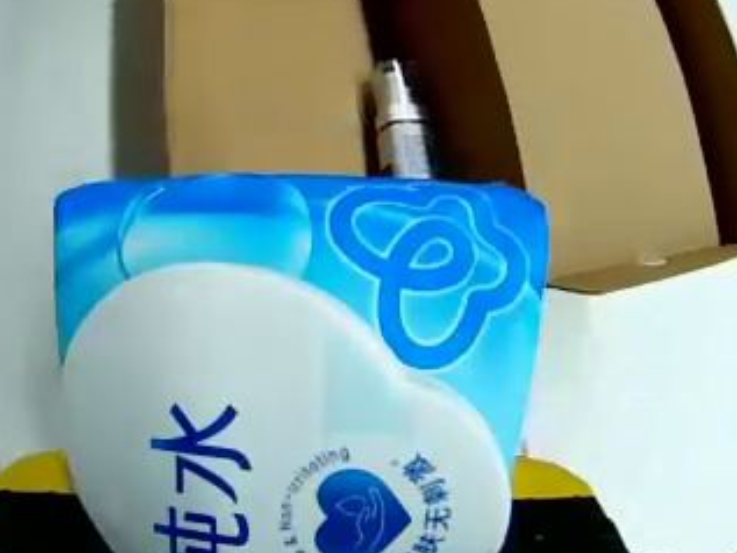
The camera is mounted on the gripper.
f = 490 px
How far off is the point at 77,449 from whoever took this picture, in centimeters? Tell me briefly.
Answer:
The camera is separated from the point at 77,449 by 6.5 cm.
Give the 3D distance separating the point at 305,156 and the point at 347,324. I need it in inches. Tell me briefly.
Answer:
The point at 305,156 and the point at 347,324 sit about 8.4 in from each other.
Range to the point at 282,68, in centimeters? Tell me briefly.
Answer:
Along the camera's viewing axis, the point at 282,68 is 26.5 cm out.
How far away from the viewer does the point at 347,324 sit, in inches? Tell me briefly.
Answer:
The point at 347,324 is at a depth of 2.7 in.
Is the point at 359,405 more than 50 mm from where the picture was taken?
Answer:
yes
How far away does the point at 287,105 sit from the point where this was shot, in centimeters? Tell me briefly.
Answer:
From the viewpoint of this photo, the point at 287,105 is 26.4 cm away.
